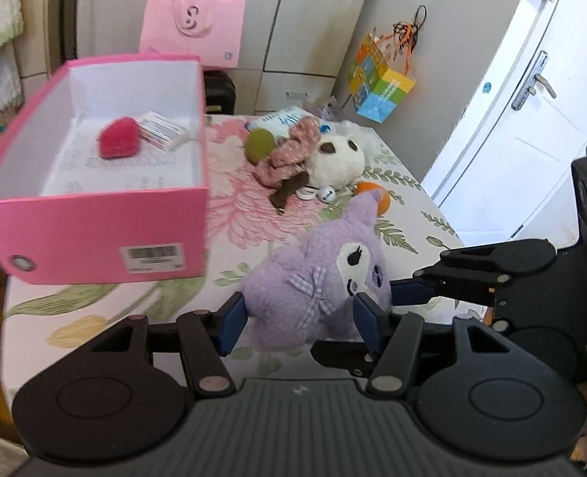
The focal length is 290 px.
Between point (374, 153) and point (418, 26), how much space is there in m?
0.633

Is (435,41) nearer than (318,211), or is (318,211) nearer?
(318,211)

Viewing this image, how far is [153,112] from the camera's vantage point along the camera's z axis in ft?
1.194

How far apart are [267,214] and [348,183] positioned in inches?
4.67

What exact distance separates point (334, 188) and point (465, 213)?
881 millimetres

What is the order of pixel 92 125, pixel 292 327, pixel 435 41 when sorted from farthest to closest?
1. pixel 435 41
2. pixel 92 125
3. pixel 292 327

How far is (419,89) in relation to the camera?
748mm

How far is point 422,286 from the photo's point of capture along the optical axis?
18.1 centimetres

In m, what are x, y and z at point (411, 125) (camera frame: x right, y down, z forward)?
(0.364, -0.347, 0.810)

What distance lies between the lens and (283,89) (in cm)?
110.3

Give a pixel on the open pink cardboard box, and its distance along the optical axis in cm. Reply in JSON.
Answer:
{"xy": [97, 223], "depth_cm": 16.8}

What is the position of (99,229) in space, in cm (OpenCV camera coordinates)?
(-13.5, -0.5, 17.3)

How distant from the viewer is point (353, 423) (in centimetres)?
4.9

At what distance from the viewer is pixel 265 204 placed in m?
0.340

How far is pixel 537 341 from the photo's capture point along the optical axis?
0.088 metres

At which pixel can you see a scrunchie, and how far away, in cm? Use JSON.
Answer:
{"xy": [291, 152], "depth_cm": 32.7}

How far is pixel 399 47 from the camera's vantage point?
0.737 metres

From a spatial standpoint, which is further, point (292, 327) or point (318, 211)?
point (318, 211)

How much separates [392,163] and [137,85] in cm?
43.3

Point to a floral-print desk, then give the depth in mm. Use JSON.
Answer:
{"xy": [410, 219], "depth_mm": 394}
